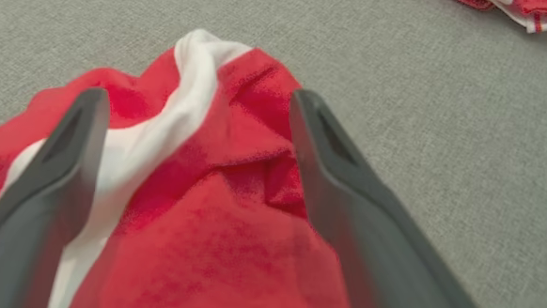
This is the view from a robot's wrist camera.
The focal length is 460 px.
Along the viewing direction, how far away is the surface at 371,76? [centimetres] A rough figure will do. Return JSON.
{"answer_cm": 26}
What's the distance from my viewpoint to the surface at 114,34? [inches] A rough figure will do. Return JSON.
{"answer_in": 10}
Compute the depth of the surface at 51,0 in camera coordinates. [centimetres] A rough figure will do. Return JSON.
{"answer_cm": 26}
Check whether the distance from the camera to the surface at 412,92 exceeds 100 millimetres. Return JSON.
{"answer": true}
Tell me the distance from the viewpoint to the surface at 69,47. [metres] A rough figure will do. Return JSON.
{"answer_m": 0.24}
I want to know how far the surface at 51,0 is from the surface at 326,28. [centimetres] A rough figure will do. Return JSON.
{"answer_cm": 17}
